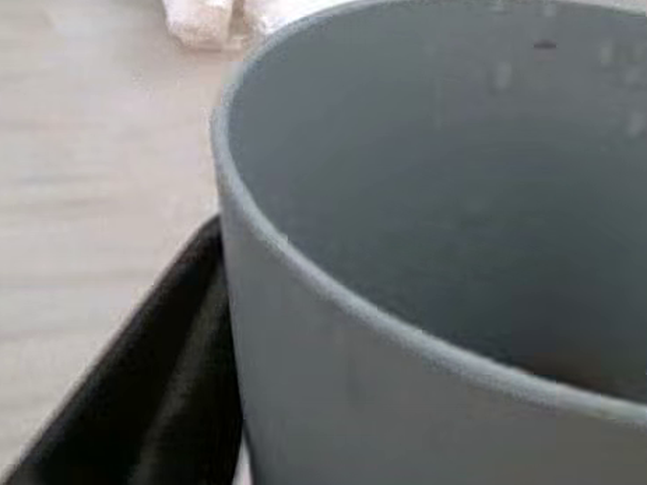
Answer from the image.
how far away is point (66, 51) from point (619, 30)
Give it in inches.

Best guess: 12 in.

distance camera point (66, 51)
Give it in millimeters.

Roughly 384 mm from the viewpoint.

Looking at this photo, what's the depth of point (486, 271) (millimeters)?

Point (486, 271) sits about 139 mm away.

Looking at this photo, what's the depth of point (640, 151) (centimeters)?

It's 12 cm away.

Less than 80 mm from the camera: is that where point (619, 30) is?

nope

